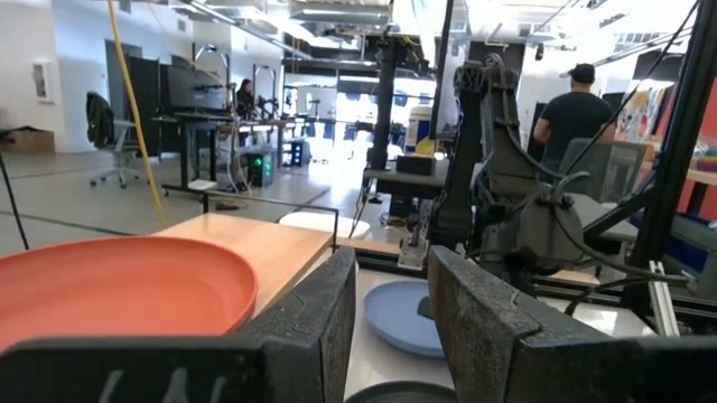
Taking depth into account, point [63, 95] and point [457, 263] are 593.5 centimetres apart.
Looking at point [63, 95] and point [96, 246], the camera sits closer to point [96, 246].
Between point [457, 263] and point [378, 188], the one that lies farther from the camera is point [378, 188].
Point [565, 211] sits 36.9 centimetres from the camera.
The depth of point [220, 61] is 462.8 centimetres.
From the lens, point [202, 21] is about 474.2 centimetres away.
